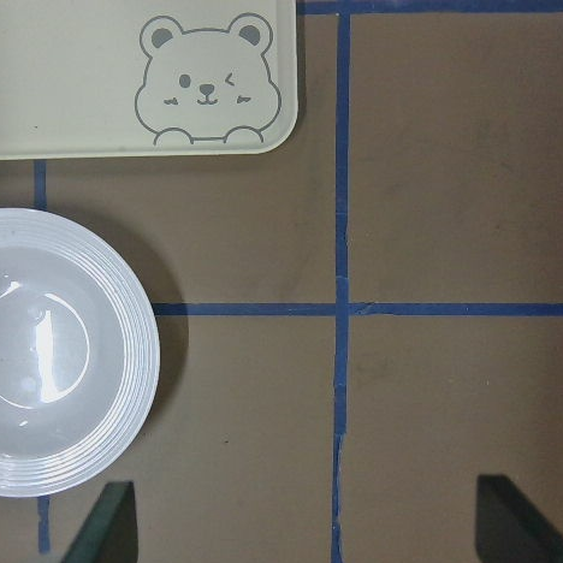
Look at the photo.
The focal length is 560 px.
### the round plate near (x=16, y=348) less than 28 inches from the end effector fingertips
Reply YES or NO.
YES

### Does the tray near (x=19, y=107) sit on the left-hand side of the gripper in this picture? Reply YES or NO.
YES

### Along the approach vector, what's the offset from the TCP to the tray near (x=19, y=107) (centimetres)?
The tray near (x=19, y=107): 30.0 centimetres.

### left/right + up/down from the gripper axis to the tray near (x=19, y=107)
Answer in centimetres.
You'd move 20.5 centimetres left and 17.6 centimetres up.

